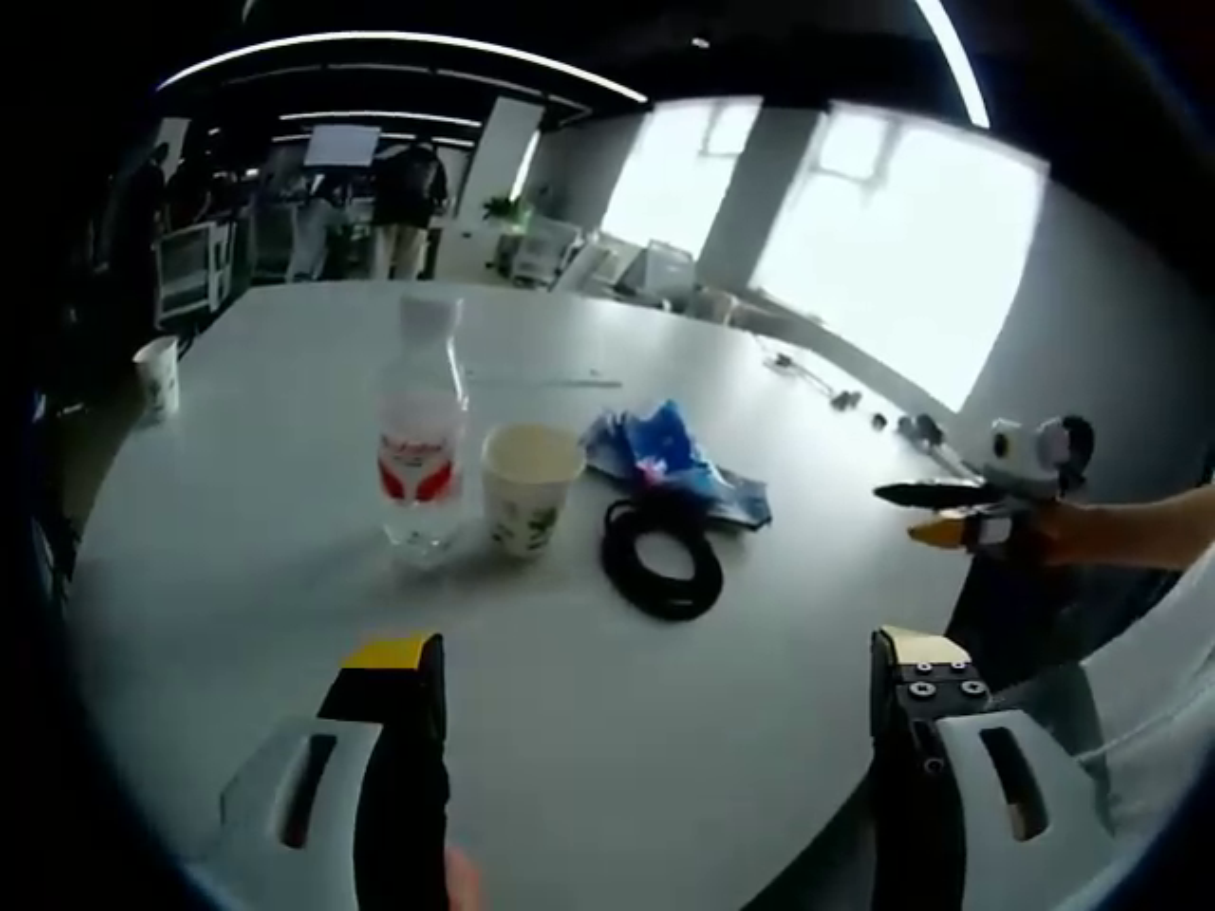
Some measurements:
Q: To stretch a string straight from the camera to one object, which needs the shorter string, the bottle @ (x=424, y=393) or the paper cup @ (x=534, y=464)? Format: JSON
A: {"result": "the bottle"}
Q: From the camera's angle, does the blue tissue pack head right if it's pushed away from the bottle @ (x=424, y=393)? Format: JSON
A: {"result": "yes"}
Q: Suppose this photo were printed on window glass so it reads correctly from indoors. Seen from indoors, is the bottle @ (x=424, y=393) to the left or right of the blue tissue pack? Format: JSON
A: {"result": "left"}
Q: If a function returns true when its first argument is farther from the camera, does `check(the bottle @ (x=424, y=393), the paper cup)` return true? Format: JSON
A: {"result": "no"}
